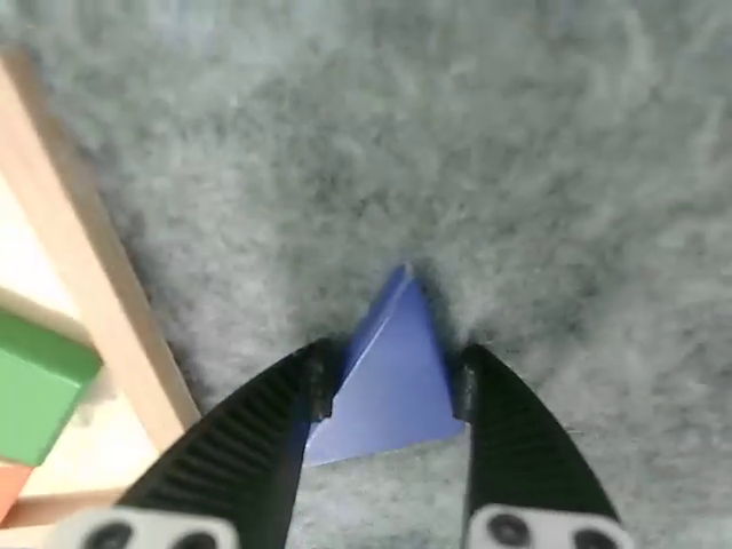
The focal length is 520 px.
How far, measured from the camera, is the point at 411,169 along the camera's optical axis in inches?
3.82

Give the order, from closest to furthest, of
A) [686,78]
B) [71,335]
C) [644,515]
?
1. [686,78]
2. [71,335]
3. [644,515]

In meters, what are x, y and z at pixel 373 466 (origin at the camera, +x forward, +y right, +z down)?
(0.146, 0.004, 0.055)

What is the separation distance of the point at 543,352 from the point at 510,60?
2.65 inches

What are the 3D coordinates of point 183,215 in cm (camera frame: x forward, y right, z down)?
(10.4, -3.5, -1.1)

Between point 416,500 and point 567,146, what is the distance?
109mm

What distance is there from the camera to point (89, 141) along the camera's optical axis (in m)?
0.096

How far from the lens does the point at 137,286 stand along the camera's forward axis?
0.374 feet

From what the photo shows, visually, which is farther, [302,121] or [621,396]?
[621,396]

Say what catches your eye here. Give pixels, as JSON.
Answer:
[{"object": "half-hidden dark-blue triangle", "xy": [396, 394]}]

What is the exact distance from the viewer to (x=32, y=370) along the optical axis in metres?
0.110

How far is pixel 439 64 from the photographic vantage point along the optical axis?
0.284 feet

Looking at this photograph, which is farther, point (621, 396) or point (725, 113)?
point (621, 396)

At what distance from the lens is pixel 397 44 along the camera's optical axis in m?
0.085

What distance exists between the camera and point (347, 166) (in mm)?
97

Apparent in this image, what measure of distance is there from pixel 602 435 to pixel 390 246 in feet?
0.263

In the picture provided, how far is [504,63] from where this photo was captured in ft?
0.284

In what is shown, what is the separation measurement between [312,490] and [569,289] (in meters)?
0.093
